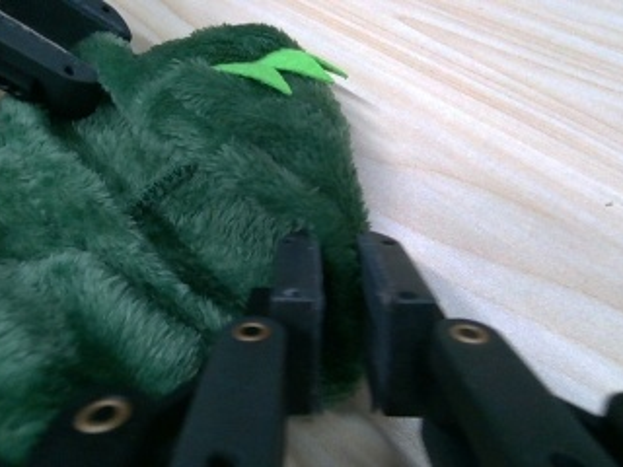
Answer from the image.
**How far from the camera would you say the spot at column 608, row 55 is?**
I'd estimate 15.5 centimeters.

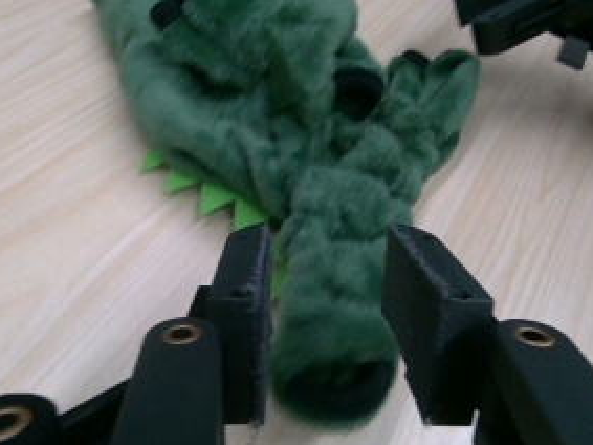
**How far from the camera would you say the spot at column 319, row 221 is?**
I'd estimate 19.4 centimeters.

